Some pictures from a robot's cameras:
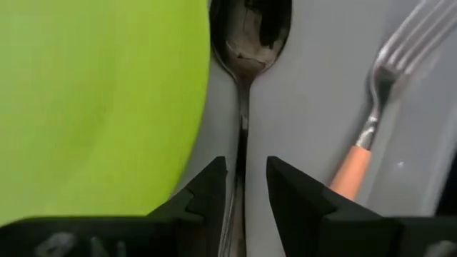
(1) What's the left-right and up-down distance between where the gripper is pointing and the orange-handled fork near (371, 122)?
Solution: Right 7.1 centimetres, up 1.3 centimetres
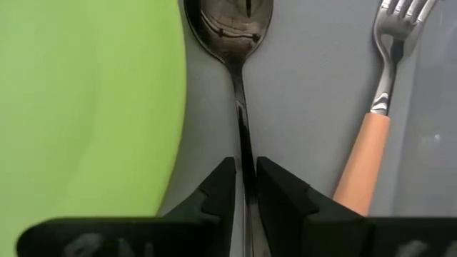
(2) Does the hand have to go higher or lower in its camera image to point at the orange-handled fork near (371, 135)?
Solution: Up
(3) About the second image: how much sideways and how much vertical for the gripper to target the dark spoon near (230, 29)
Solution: Left 0.9 centimetres, up 6.1 centimetres
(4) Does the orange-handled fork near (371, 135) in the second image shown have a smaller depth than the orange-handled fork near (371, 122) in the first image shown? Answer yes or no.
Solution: Yes
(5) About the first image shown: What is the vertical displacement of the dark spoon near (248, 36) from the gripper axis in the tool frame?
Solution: Up 5.8 centimetres
